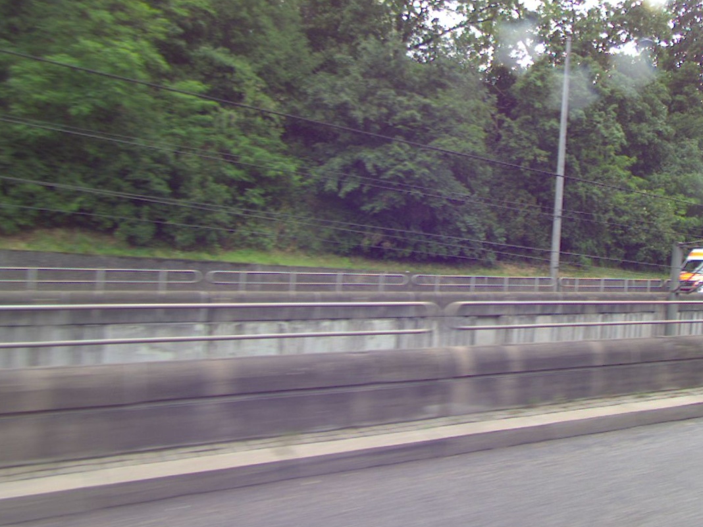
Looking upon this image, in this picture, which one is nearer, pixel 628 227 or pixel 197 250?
pixel 197 250

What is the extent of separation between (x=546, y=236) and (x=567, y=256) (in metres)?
1.98

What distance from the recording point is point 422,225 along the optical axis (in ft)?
97.6

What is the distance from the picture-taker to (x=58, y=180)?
72.4 ft

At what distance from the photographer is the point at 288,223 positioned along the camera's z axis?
2610 centimetres

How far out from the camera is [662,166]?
1565 inches

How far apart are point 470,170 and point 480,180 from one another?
96cm

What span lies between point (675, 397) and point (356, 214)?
21017 mm

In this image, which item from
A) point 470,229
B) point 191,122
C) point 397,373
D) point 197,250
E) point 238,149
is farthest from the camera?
point 470,229

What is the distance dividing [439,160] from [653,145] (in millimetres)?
18374

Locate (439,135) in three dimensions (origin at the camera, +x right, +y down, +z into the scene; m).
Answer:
(3.55, -4.93, 25.87)

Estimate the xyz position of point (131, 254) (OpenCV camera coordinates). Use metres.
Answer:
(-6.83, -0.26, 21.29)

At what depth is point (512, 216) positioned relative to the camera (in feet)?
98.3

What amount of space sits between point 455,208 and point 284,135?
8464 mm

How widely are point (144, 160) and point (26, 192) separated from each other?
3.69 meters

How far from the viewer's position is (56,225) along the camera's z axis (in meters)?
22.0

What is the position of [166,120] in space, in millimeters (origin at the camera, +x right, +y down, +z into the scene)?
(-6407, -4811, 23599)

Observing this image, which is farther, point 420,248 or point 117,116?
point 420,248

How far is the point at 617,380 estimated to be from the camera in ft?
22.9

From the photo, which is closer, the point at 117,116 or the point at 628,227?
the point at 117,116

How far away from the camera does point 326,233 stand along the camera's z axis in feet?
89.8

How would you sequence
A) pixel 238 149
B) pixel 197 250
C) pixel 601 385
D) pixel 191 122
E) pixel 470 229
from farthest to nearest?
pixel 470 229 > pixel 191 122 > pixel 238 149 > pixel 197 250 > pixel 601 385

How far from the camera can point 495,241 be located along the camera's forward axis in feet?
98.5
